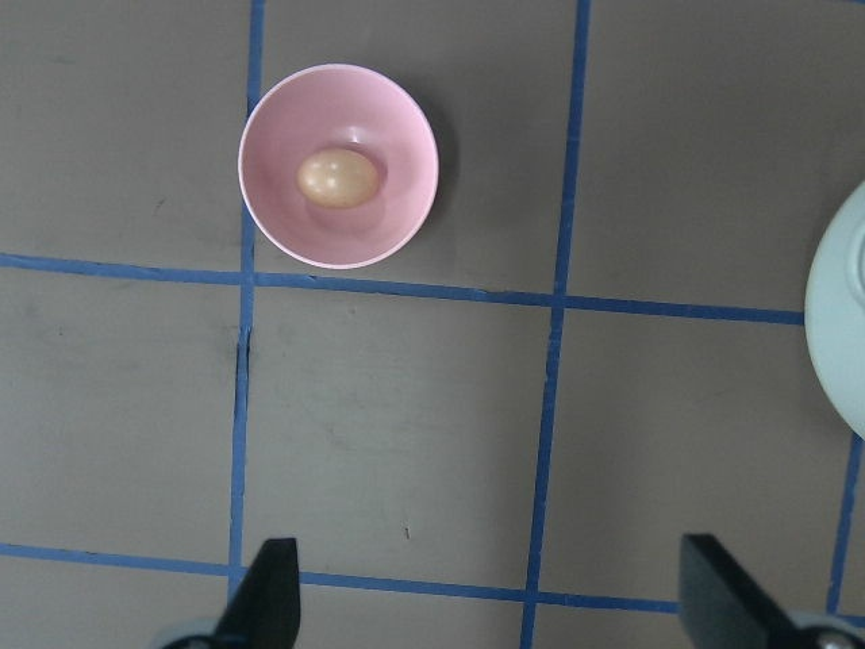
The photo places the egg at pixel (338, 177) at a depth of 44.0 cm.
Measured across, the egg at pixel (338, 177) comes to 5.7 cm.
